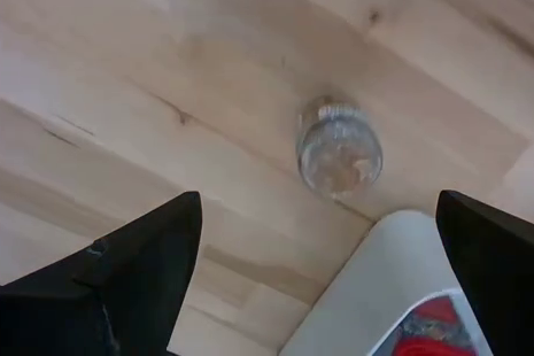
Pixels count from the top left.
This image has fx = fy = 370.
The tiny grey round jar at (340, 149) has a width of 39 millimetres.
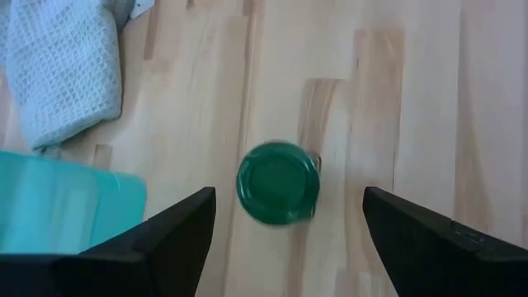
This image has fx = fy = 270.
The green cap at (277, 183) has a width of 45 millimetres.
